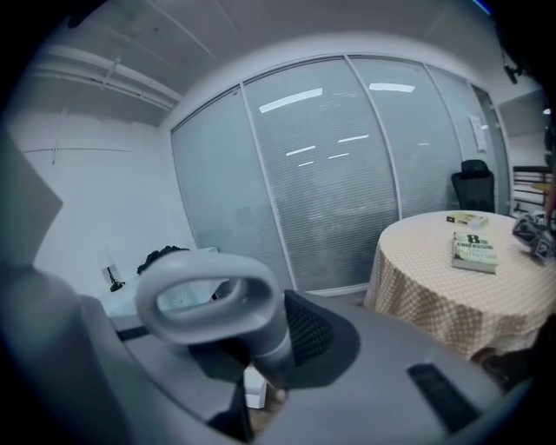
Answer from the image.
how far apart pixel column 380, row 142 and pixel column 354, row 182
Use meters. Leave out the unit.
0.424
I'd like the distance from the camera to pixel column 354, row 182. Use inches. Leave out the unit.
37.7
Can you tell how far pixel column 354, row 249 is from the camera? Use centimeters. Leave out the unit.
107.5
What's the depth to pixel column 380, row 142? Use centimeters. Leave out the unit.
82.7
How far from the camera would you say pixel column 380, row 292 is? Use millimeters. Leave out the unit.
463
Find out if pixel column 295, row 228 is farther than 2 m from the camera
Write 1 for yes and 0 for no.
0
